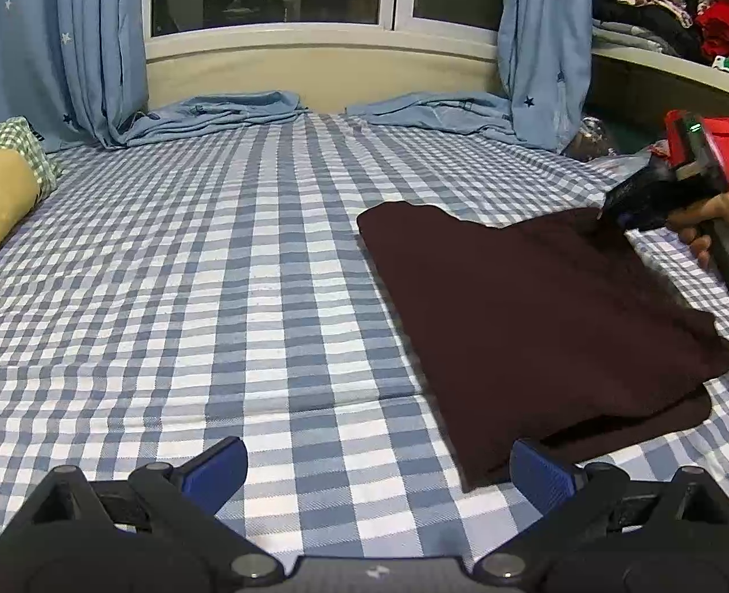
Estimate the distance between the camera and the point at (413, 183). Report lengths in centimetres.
69.6 cm
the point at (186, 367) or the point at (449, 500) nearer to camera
the point at (449, 500)
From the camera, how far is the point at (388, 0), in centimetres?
115.5 cm
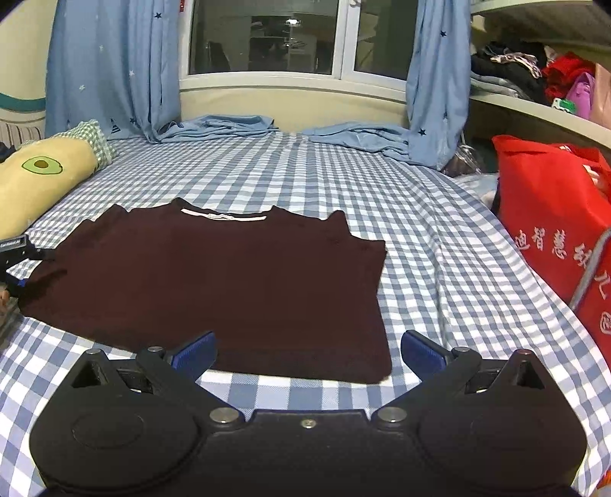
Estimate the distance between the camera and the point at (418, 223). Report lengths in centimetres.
57.7 cm
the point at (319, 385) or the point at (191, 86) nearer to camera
the point at (319, 385)
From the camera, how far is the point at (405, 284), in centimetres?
40.4 cm
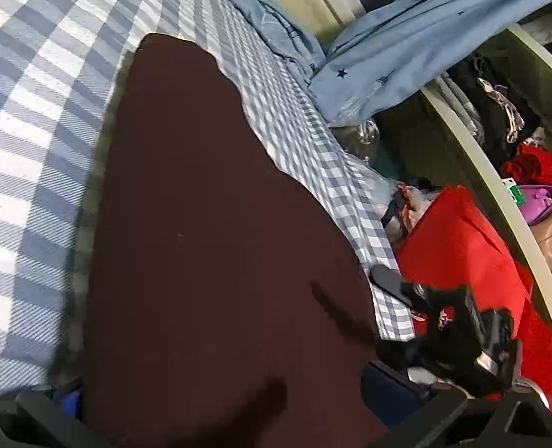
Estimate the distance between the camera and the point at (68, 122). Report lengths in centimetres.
17.3 cm
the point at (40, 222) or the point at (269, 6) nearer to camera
the point at (40, 222)
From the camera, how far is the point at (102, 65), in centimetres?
22.5 cm
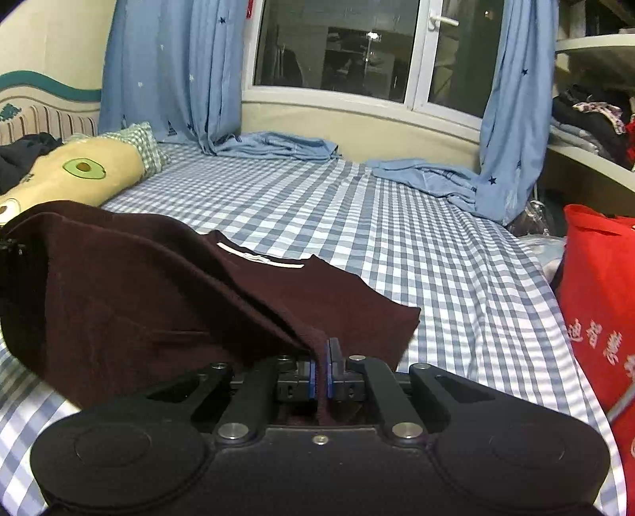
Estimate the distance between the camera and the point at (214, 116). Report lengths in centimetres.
105.9 cm
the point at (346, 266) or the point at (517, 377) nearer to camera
the point at (517, 377)
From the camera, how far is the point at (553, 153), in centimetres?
87.1 cm
